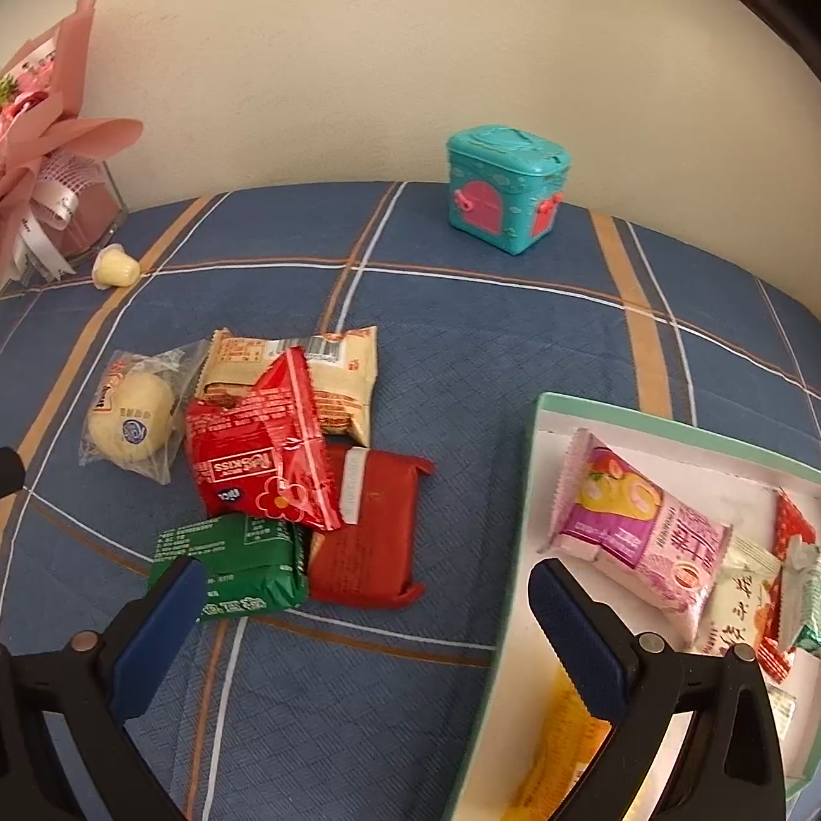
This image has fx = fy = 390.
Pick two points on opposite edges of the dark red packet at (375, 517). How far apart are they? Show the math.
Real span ≈ 6.7 cm
Opposite edges: (362, 607), (385, 451)
Span in the image = √((385 − 362)² + (607 − 451)²) = 158 px
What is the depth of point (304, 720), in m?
0.140
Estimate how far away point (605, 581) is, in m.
0.150
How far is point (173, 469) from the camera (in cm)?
20.3
